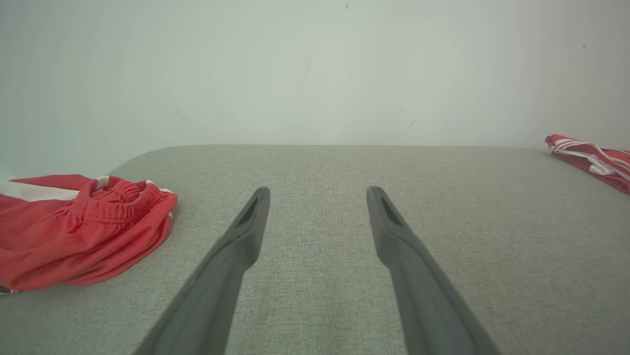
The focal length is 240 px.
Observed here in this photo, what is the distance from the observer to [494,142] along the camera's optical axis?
2.067 feet

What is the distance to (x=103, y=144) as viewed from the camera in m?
0.616

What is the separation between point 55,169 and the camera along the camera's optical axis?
64.7 cm

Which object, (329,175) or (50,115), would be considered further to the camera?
(50,115)

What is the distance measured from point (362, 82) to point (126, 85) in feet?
1.840

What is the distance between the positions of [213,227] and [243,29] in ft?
1.492

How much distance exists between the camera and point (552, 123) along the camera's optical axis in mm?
603

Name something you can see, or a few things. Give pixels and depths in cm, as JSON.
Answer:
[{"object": "elastic waistband", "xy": [105, 211], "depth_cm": 19.8}]

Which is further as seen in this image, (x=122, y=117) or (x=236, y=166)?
(x=122, y=117)

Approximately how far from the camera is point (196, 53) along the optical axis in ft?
1.702

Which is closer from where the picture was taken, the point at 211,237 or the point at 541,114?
the point at 211,237

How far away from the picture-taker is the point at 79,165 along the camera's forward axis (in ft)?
2.109

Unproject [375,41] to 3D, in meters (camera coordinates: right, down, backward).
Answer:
(0.132, -0.321, -0.512)

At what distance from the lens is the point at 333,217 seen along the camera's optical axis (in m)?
0.264

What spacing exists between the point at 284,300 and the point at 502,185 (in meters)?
0.329

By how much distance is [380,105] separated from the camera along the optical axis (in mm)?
579

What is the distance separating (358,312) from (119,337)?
18.0cm

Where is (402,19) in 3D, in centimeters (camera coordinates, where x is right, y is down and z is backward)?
(18.5, -35.7, -49.4)
